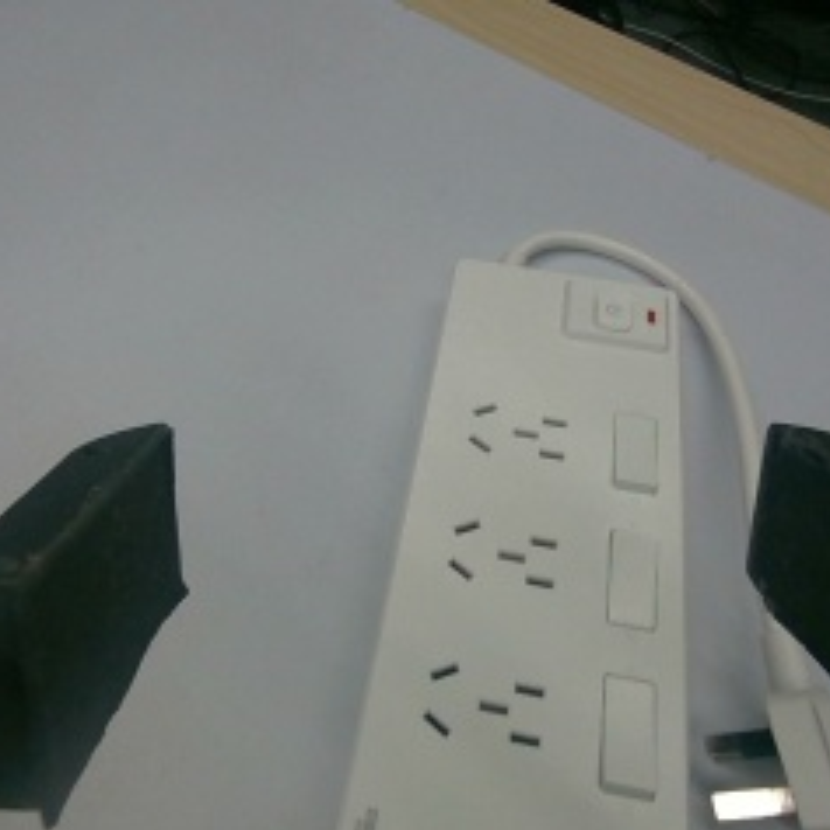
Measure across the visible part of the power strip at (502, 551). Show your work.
Real size ≈ 8.5 cm
Endpoints: (397, 551), (681, 551)
Size in pixels = 681 - 397 = 284 px
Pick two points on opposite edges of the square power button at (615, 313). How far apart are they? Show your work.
Real size ≈ 3.7 cm
Endpoints: (565, 307), (666, 321)
Size in pixels = sqrt((666 - 565)^2 + (321 - 307)^2) = 102 px
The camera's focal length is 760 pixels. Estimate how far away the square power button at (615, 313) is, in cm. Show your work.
Depth = focal length * real size / size in pixels = 760 * 3.7 / 102 = 27.6 cm
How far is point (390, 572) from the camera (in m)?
0.224
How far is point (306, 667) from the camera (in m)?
0.230
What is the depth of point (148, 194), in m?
0.349
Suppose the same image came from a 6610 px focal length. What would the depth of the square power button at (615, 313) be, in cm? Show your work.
Depth = focal length * real size / size in pixels = 6610 * 3.7 / 102 = 239.8 cm
